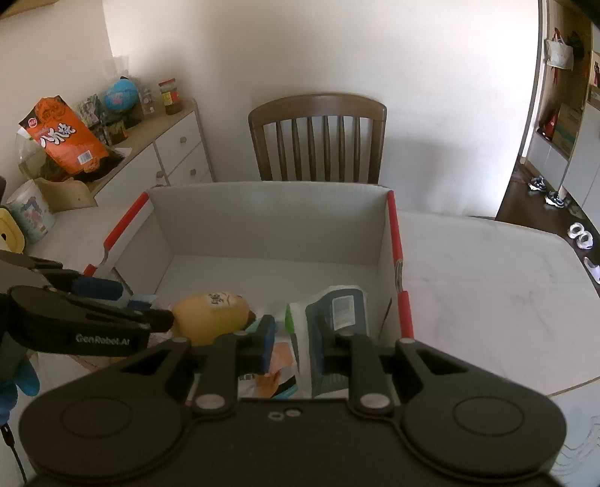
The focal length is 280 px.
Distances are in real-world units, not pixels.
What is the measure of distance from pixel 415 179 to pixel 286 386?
3.369 feet

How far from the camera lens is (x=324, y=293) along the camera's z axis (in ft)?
0.82

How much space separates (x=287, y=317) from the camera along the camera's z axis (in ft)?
0.85

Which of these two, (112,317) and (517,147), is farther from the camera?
(517,147)

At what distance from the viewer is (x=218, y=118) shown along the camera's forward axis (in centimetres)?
94.5

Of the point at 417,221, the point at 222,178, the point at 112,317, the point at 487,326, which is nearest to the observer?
the point at 112,317

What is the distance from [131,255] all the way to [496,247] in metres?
0.48

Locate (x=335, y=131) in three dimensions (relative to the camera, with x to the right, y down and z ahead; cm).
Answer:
(14.8, -43.4, 89.5)

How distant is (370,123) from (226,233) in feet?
2.47

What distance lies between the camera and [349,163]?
0.96 meters

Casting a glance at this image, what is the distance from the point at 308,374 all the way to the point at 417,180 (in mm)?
1016

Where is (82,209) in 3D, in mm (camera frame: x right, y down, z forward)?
(-492, -111, 511)

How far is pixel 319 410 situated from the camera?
5.5 cm

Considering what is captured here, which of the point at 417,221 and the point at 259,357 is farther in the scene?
the point at 417,221

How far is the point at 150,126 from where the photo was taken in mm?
803

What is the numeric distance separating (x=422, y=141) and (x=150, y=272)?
97.7 centimetres

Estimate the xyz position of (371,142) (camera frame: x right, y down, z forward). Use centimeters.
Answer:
(26.6, -39.1, 87.6)

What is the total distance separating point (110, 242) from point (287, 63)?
0.84 metres

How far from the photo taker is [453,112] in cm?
77.5

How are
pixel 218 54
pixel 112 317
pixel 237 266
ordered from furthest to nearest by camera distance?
pixel 218 54 > pixel 237 266 > pixel 112 317

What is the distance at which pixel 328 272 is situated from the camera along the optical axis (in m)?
0.32

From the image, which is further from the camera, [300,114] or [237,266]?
[300,114]

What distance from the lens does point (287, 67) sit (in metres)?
0.78
